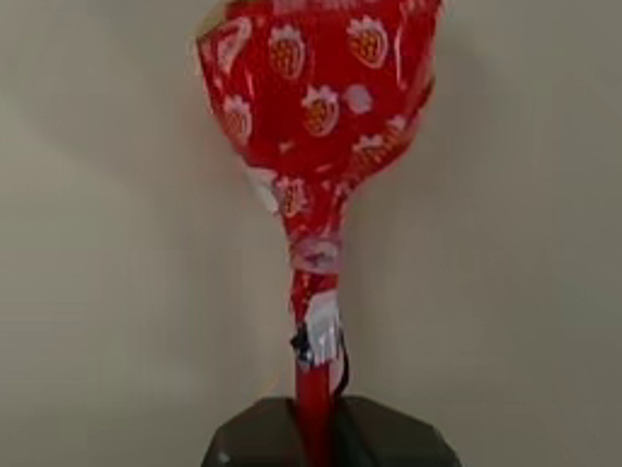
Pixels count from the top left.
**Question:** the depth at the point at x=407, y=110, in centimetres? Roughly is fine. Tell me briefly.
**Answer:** The point at x=407, y=110 sits 11 cm from the camera.

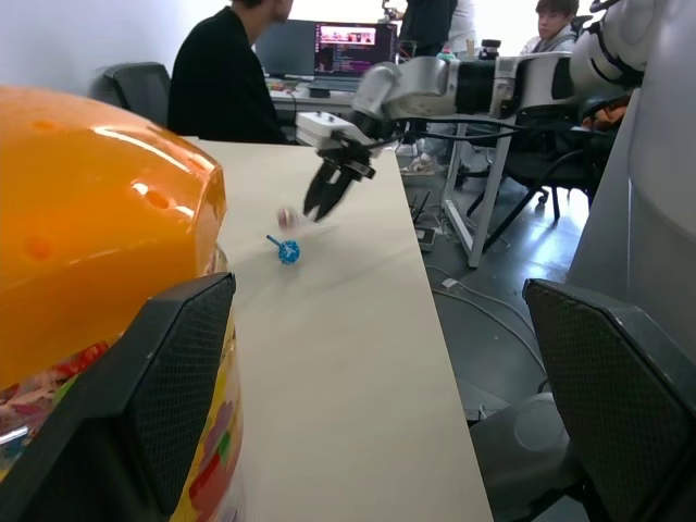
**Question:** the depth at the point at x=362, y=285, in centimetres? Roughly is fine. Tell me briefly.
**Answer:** The point at x=362, y=285 sits 47 cm from the camera.

